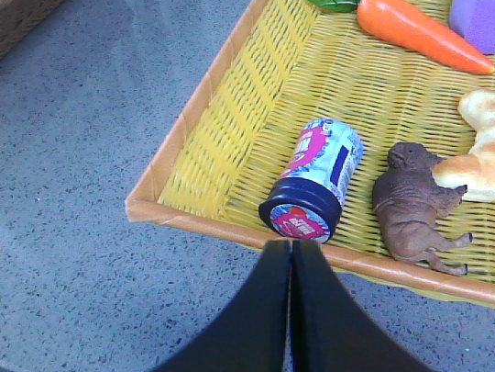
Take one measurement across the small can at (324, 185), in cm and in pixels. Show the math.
Actual span ≈ 4.2 cm
Opposite edges: (288, 165), (345, 197)
Span in the image = sqrt((345 - 288)^2 + (197 - 165)^2) = 65 px
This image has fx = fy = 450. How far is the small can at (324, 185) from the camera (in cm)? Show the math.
Distance = focal length * actual span / span in the image = 450 * 4.2 / 65 = 29.1 cm
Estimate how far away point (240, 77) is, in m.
0.34
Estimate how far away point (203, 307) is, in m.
0.29
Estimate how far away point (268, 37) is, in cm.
38.2
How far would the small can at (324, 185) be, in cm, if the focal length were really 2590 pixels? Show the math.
Distance = focal length * actual span / span in the image = 2590 * 4.2 / 65 = 167.4 cm
